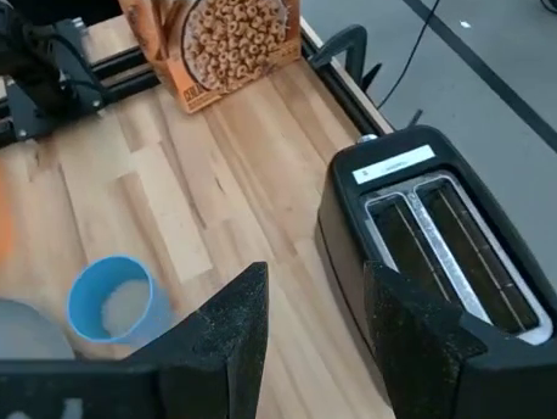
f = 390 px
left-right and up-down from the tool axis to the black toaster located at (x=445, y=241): 4.9 in right and 3.3 in down
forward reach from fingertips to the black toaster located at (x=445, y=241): 7.8 in
